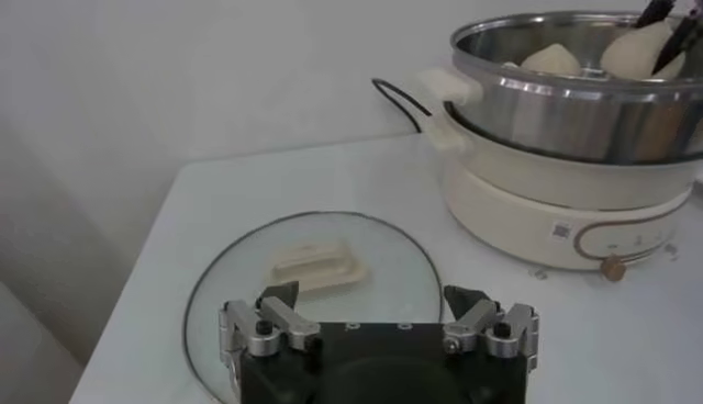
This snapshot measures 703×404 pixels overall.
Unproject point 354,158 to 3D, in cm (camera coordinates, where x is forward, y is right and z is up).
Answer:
(64.4, 0.1, 8.0)

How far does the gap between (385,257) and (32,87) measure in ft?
2.032

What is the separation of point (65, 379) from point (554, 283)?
892 mm

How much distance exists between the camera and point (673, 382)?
0.310 meters

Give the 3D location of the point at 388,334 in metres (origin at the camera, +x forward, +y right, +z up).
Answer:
(0.161, 0.016, -0.058)

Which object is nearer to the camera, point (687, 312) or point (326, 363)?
point (326, 363)

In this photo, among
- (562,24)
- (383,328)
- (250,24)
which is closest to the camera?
(383,328)

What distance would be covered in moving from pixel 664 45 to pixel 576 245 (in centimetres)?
22.8

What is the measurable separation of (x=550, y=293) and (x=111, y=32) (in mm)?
702

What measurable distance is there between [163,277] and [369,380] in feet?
1.327

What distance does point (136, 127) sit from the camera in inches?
24.83

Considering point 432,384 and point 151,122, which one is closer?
point 432,384

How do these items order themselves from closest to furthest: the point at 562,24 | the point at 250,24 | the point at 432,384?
the point at 432,384
the point at 562,24
the point at 250,24

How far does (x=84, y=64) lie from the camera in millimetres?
564

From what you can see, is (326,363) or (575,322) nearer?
(326,363)

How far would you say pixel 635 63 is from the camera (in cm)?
39.3

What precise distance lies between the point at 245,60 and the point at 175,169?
25.1 centimetres

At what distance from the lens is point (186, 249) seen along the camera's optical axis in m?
0.487

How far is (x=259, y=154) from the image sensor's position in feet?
2.228

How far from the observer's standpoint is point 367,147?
67.1 cm

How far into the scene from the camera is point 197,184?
0.613 metres

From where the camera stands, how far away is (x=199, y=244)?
0.493 m

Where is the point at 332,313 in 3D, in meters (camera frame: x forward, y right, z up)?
(0.384, -0.022, -0.117)
